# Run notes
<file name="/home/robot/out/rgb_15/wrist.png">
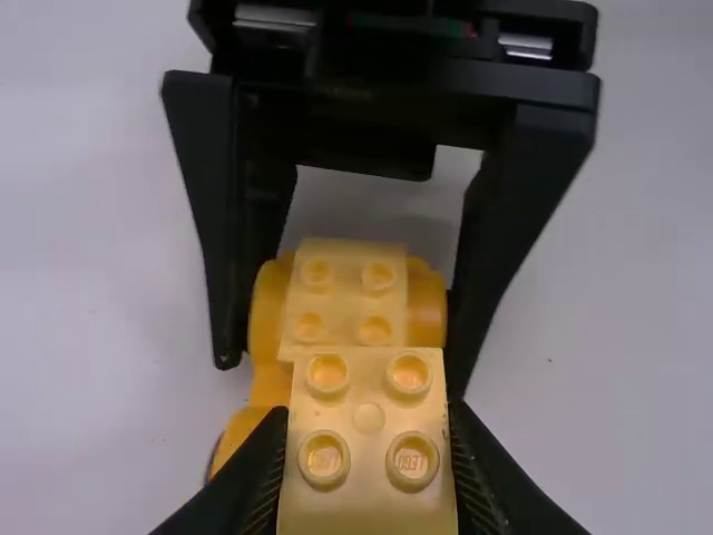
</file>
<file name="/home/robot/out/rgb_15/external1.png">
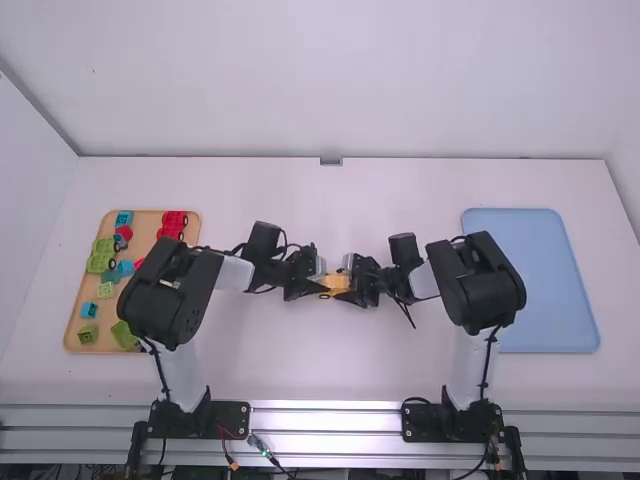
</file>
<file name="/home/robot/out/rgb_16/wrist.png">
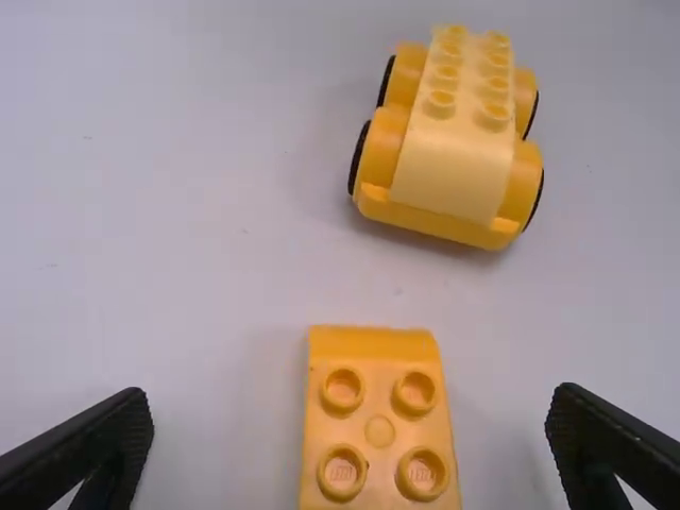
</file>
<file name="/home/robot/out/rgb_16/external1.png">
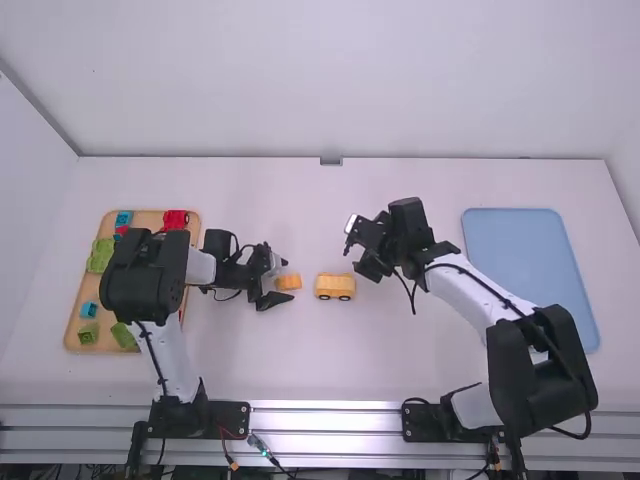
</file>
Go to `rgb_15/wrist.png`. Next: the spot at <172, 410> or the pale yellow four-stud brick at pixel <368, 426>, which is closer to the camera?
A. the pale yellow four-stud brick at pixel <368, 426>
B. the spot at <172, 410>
A. the pale yellow four-stud brick at pixel <368, 426>
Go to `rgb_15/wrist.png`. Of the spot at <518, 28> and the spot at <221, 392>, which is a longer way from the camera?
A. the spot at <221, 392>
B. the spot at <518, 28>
A. the spot at <221, 392>
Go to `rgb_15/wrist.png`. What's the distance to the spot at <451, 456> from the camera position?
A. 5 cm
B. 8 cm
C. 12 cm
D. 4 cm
B. 8 cm
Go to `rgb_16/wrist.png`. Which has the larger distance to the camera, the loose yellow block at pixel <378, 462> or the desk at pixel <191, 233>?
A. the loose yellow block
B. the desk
B. the desk
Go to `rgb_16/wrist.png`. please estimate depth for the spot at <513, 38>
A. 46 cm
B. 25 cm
B. 25 cm
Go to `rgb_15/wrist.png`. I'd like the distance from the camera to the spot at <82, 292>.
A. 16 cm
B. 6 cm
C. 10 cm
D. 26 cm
A. 16 cm
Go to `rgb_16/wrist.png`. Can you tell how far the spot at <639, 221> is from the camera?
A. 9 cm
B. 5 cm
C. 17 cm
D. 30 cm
C. 17 cm
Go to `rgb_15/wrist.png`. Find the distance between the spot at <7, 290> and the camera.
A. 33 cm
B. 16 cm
B. 16 cm
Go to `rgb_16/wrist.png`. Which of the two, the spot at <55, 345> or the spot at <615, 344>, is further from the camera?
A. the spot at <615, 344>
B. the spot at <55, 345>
A. the spot at <615, 344>
